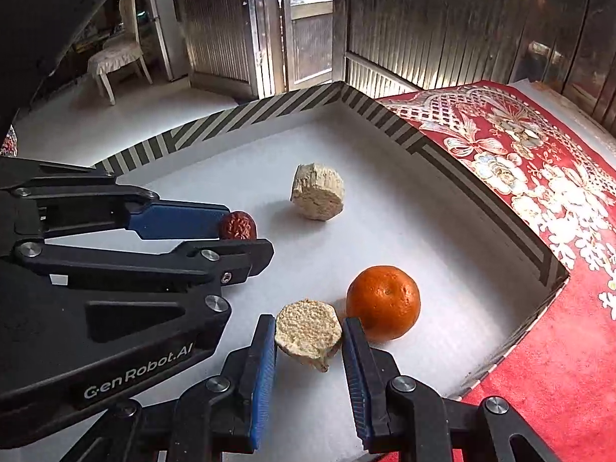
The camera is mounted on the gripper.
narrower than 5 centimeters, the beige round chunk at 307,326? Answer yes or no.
yes

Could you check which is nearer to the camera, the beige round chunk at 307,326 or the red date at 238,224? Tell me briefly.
The beige round chunk is nearer.

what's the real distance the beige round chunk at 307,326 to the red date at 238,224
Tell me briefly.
Approximately 6.4 centimeters.

